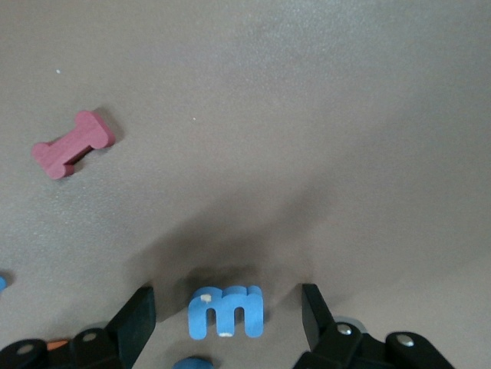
To reach the red letter @ [74, 144], the blue letter @ [227, 310] would have to move horizontally in the image, toward the left.
The vertical direction in the picture that takes the red letter @ [74, 144] to the blue letter @ [227, 310] is down.
